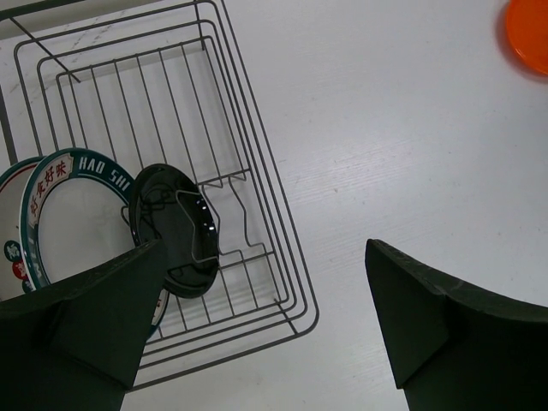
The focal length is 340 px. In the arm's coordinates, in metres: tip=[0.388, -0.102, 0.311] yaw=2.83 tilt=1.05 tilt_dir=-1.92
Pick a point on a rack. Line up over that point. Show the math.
Rack: at (143, 86)
Spot straight below the gripper: (261, 258)
Error right in the picture ≈ -0.159 m
Error up in the picture ≈ 0.233 m
Picture right, in the arm's axes = (cos(yaw), sin(yaw)) = (cos(2.83), sin(2.83)) = (-0.952, 0.307)
Picture up, in the arm's axes = (-sin(yaw), cos(yaw)) = (-0.307, -0.952)
Move = error right × picture right + error up × picture up = -0.159 × (-0.952, 0.307) + 0.233 × (-0.307, -0.952) = (0.080, -0.271) m
Goal = tip + move = (0.388, -0.102) + (0.080, -0.271) = (0.468, -0.373) m
Length of the move = √(0.080² + (-0.271)²) = 0.283 m
Lined up to begin with (within 0.02 m)? 0.283 ≥ 0.02, so no
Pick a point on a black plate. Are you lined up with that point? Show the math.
Black plate: at (183, 222)
Spot straight below the gripper: (261, 258)
Error right in the picture ≈ -0.083 m
Error up in the picture ≈ 0.038 m
Picture right, in the arm's axes = (cos(yaw), sin(yaw)) = (cos(2.83), sin(2.83)) = (-0.952, 0.307)
Picture up, in the arm's axes = (-sin(yaw), cos(yaw)) = (-0.307, -0.952)
Move = error right × picture right + error up × picture up = -0.083 × (-0.952, 0.307) + 0.038 × (-0.307, -0.952) = (0.067, -0.062) m
Goal = tip + move = (0.388, -0.102) + (0.067, -0.062) = (0.455, -0.164) m
Length of the move = √(0.067² + (-0.062)²) = 0.091 m
Lined up (within 0.02 m)? 0.091 ≥ 0.02, so no
